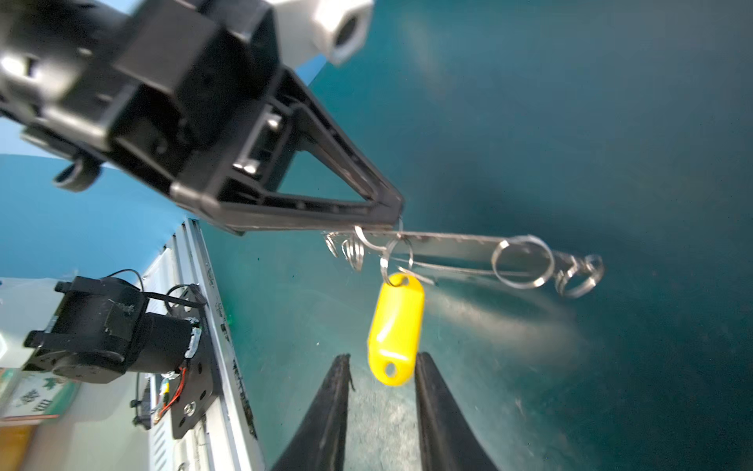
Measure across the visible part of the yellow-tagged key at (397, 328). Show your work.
Actual size ≈ 2.2 cm
Endpoints: (372, 324), (419, 333)
Size in the image = √((419 − 372)² + (333 − 324)²) = 48 px
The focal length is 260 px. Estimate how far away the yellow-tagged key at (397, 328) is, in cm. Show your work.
Distance = focal length × actual size ÷ size in the image = 260 × 2.2 ÷ 48 = 11.9 cm
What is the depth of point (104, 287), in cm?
29.0
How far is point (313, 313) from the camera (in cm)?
29.0
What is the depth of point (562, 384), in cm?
16.5
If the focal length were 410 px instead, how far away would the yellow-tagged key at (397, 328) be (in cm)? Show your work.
Distance = focal length × actual size ÷ size in the image = 410 × 2.2 ÷ 48 = 18.8 cm
